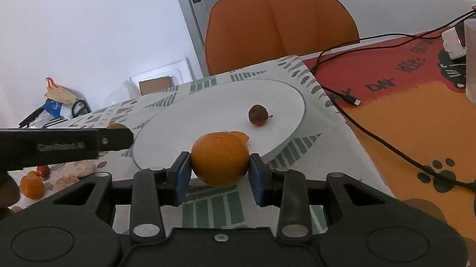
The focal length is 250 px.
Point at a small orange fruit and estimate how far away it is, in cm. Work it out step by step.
Position in the image: (220, 155)
Edge pixels: (220, 132), (220, 186)
Apparent size = 186 - 132 = 54 px
Physical size ≈ 3.0 cm
Distance = focal length * physical size / apparent size = 250 * 3.0 / 54 = 13.9 cm
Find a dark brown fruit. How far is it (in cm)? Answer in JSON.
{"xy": [258, 116], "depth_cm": 30.2}
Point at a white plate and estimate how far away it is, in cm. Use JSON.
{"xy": [220, 108], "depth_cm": 35.9}
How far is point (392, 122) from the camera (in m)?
0.243
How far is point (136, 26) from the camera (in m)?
1.679
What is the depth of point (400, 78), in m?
0.320
